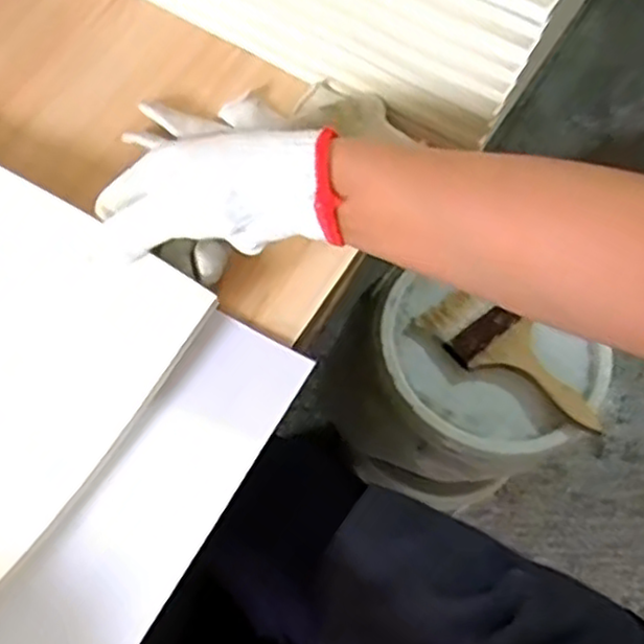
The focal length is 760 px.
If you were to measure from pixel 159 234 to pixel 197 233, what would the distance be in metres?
0.02

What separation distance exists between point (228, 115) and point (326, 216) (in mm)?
162

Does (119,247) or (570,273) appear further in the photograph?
(119,247)

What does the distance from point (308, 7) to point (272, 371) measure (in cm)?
23.2

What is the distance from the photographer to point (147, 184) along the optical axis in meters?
0.40

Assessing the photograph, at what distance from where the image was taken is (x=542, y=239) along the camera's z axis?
1.168ft

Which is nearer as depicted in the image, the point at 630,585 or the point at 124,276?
the point at 124,276

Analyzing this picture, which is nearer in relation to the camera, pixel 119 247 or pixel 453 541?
pixel 119 247

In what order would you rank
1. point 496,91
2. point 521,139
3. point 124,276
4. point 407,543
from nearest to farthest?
point 124,276, point 496,91, point 407,543, point 521,139

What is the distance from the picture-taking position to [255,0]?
49.6cm

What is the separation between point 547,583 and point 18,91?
48.5 cm

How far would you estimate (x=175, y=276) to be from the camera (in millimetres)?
407

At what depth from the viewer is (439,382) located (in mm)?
822

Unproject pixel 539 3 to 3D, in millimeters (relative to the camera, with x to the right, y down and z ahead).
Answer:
(110, -163, 404)

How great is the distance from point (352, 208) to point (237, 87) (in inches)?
7.85

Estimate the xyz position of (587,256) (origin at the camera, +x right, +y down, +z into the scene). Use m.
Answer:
(0.116, -0.029, 0.353)

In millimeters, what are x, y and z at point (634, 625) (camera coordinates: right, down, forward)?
(203, 200, 524)

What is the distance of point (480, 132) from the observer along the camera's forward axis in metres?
0.49

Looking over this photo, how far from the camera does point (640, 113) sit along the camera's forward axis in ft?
5.25

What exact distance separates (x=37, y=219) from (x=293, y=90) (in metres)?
0.20

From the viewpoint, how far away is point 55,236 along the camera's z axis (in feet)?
1.36

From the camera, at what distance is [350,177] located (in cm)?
36.4

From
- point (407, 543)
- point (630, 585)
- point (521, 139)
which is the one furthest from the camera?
point (521, 139)
